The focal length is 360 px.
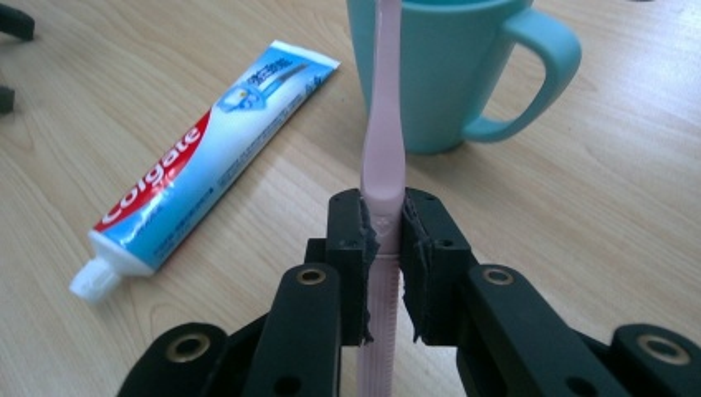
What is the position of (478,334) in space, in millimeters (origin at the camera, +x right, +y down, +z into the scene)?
(24, 26, 67)

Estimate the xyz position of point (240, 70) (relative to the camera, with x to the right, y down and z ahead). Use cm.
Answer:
(-8.5, -10.0, 28.0)

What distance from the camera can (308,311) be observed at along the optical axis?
60mm

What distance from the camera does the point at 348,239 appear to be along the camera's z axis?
0.08 m

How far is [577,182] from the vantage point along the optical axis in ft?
0.67

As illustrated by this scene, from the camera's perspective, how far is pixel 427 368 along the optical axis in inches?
6.45

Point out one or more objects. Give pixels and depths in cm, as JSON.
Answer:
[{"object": "pink toothbrush", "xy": [381, 149], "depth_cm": 8.4}, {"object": "tube", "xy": [199, 166], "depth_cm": 19.9}, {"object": "teal mug", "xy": [438, 75], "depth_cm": 15.9}]

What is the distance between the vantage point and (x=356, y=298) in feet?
0.24

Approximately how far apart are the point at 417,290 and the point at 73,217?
0.24 m

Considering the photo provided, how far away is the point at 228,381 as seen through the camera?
0.186 feet

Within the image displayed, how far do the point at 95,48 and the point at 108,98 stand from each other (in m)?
0.07

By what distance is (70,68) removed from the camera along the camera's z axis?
11.93 inches

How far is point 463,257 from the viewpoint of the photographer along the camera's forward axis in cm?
7.3

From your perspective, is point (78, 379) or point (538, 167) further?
point (538, 167)

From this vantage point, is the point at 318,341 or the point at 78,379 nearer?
the point at 318,341

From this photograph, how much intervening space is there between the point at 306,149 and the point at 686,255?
0.21m

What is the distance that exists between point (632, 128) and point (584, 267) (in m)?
0.10

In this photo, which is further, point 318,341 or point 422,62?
point 422,62
